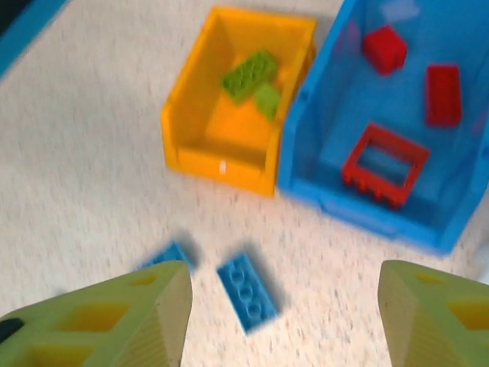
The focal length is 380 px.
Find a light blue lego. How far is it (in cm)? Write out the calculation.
Pixel: (252, 301)
Endpoints: (230, 259), (262, 323)
Span in the image = √((262 − 230)² + (323 − 259)²) = 72 px
Actual span ≈ 6.1 cm
Distance from the camera = focal length × actual span ÷ span in the image = 380 × 6.1 ÷ 72 = 32.2 cm
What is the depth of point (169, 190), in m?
0.412
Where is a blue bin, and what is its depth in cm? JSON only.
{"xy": [462, 18], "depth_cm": 37.2}
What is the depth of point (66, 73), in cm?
51.0
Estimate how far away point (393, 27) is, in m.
0.419
